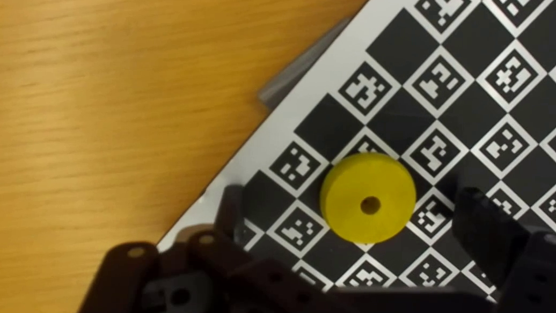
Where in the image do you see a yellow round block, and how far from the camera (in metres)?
[368,179], 0.150 metres

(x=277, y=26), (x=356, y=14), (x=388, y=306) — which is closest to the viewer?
(x=388, y=306)

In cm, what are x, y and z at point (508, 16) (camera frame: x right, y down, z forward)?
(8.4, -5.1, 14.3)

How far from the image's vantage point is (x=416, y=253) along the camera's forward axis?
0.17 metres

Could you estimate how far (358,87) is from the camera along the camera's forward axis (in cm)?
14.8

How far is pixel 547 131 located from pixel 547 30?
0.129ft

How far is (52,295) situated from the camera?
19.5cm

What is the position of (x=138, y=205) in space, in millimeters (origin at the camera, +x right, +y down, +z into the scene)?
(-65, 23, 183)

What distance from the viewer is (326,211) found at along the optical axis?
154mm

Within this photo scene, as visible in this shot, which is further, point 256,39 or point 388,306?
point 256,39

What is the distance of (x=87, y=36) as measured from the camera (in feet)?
0.53

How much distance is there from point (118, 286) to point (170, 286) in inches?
0.76

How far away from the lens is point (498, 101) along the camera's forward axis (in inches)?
6.02

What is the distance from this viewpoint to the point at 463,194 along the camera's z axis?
5.97 inches

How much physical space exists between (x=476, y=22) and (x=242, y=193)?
109mm

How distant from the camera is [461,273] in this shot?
0.582 feet

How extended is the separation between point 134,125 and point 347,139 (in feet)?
0.30

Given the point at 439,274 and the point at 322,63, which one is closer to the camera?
the point at 322,63
